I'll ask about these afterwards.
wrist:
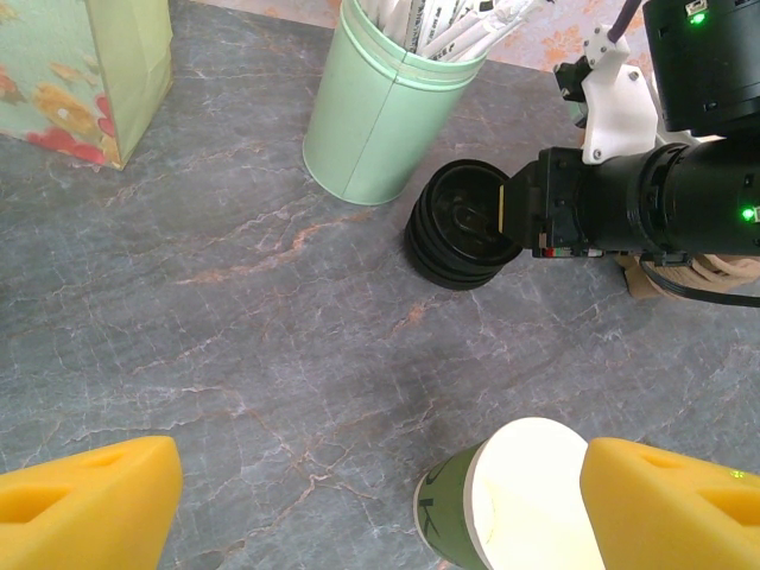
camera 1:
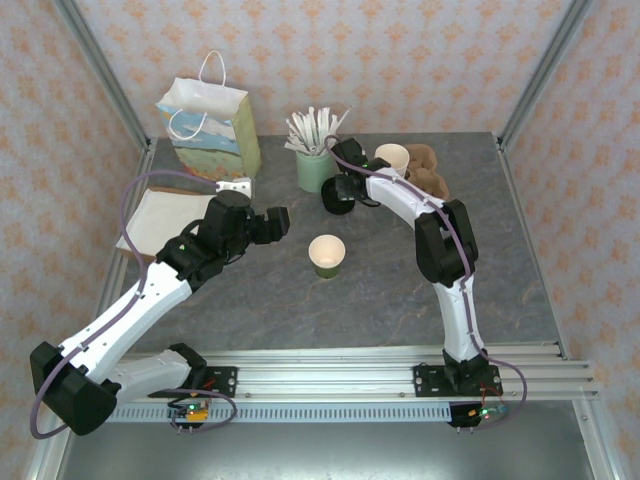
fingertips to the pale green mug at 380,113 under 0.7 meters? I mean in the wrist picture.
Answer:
yes
